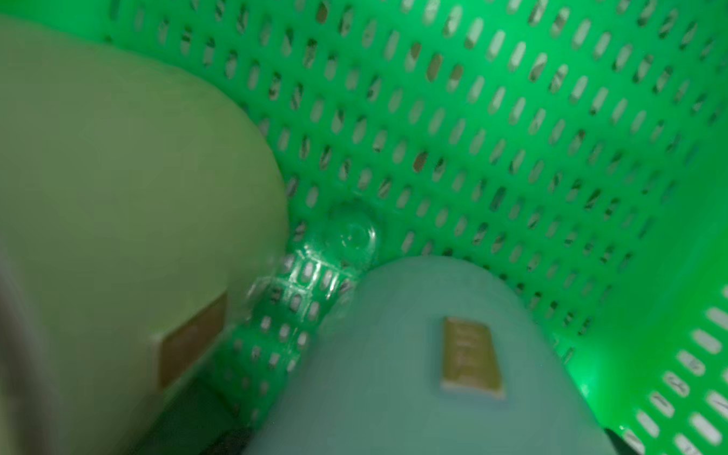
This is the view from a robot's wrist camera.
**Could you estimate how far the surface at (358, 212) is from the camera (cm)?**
12

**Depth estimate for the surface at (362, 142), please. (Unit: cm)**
11

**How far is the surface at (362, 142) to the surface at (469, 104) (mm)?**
33

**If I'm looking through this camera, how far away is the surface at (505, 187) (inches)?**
4

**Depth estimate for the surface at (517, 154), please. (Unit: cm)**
11

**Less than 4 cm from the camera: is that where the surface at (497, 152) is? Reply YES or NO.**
NO.

